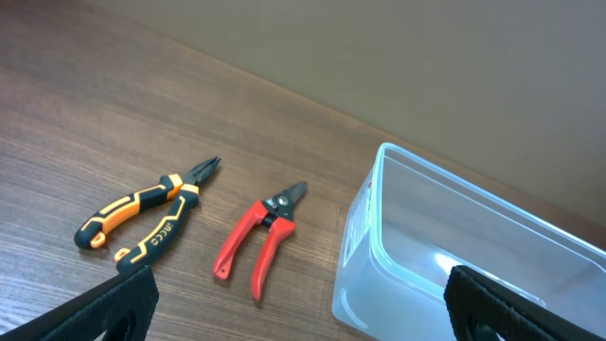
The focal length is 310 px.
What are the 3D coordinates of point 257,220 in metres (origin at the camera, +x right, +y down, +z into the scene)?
(-0.046, 0.048, 0.306)

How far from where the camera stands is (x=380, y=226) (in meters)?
0.231

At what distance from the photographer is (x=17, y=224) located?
0.741ft

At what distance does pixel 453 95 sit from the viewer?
58.9cm

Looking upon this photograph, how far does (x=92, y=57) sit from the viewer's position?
43.2 centimetres

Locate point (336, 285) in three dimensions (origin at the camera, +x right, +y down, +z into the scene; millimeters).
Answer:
(31, 106, 286)

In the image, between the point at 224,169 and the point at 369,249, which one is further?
the point at 224,169

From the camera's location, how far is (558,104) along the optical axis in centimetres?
57.7

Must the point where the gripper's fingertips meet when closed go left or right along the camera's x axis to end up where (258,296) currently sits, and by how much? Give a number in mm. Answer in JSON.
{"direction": "left", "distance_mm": 37}

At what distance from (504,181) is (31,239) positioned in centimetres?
80.2

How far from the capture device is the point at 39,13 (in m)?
0.462

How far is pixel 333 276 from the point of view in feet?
1.002

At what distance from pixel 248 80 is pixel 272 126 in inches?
5.83

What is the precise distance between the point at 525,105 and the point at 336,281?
54.3 centimetres

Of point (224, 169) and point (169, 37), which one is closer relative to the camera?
point (224, 169)

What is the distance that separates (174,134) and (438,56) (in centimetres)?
46.7

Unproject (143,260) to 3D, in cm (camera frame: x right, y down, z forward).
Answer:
(-12.0, 6.7, 22.9)

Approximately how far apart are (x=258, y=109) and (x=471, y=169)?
0.487 metres

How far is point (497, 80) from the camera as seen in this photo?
1.849 ft

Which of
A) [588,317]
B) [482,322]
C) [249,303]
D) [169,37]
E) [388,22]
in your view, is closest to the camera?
[482,322]

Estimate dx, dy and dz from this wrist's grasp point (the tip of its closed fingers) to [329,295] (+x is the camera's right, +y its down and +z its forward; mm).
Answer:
(25, 82, 192)

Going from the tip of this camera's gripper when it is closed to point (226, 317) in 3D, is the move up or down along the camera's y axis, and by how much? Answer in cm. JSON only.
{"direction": "down", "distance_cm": 7.9}

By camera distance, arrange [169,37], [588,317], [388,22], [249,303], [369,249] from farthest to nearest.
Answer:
[169,37] → [388,22] → [588,317] → [249,303] → [369,249]

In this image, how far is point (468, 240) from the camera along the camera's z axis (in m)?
0.373

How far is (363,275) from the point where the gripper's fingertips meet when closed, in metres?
0.138

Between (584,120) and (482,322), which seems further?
(584,120)

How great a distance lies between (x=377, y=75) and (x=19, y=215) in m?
0.544
